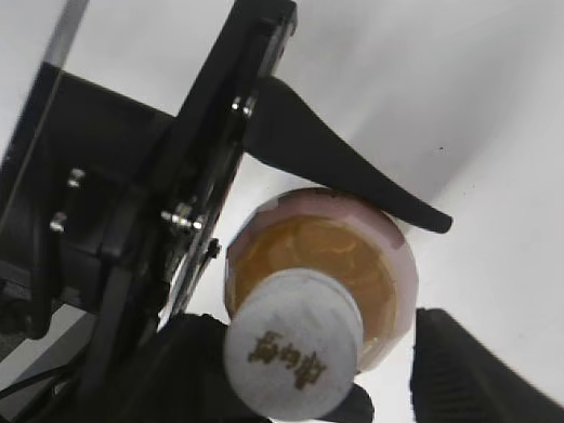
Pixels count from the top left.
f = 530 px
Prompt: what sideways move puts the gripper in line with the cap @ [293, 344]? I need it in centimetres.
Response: Best guess: 0.3 cm left.

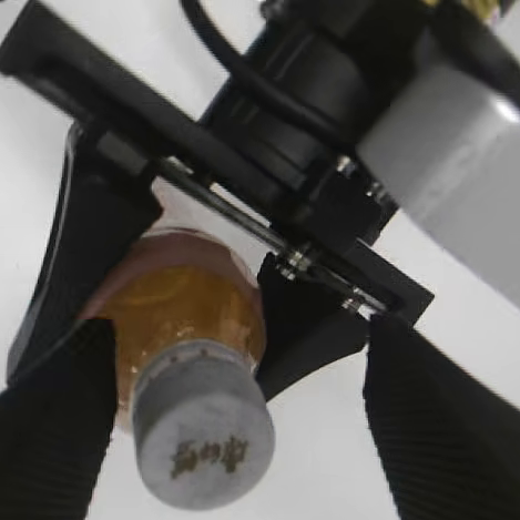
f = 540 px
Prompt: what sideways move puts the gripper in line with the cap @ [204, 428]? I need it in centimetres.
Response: Best guess: 0.8 cm left.

